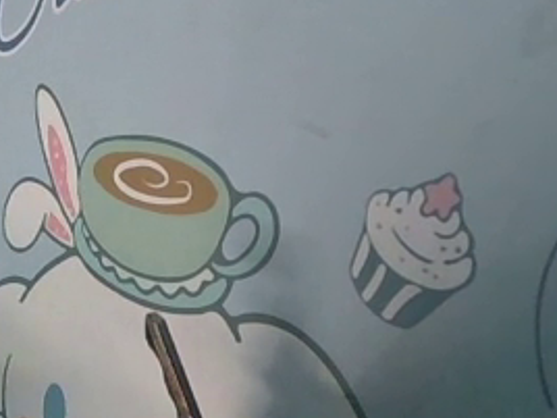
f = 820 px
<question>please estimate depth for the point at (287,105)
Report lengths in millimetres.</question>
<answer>99 mm</answer>
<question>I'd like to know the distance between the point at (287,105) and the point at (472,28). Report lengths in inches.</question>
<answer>0.9 in</answer>
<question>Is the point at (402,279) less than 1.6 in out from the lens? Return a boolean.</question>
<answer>false</answer>
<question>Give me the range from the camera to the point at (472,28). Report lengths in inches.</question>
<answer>3.3 in</answer>
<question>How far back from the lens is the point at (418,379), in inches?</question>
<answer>3.4 in</answer>
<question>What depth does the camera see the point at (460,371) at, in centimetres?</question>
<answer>8.3 cm</answer>
